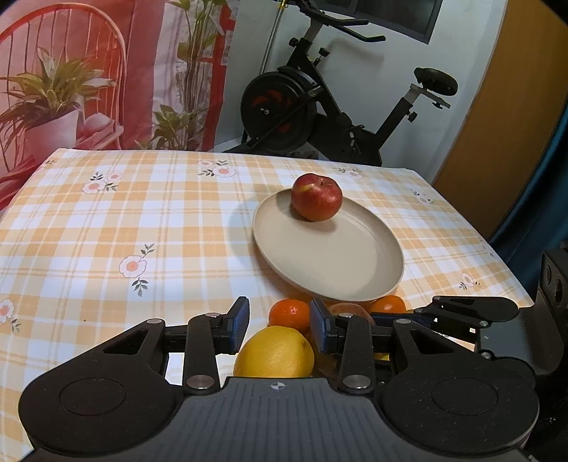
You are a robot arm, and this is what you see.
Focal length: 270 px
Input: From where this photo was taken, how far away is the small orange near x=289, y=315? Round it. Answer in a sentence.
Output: The small orange near x=289, y=315 is at a depth of 22cm.
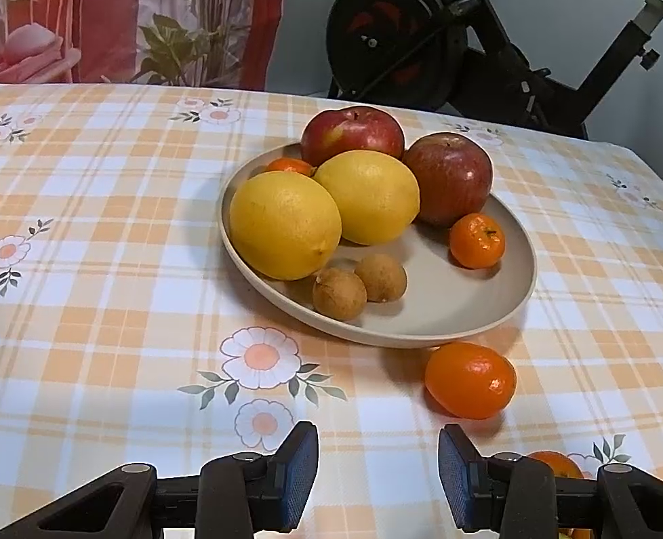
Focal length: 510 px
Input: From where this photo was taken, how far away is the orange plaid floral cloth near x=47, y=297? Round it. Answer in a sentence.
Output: The orange plaid floral cloth near x=47, y=297 is at a depth of 25cm.
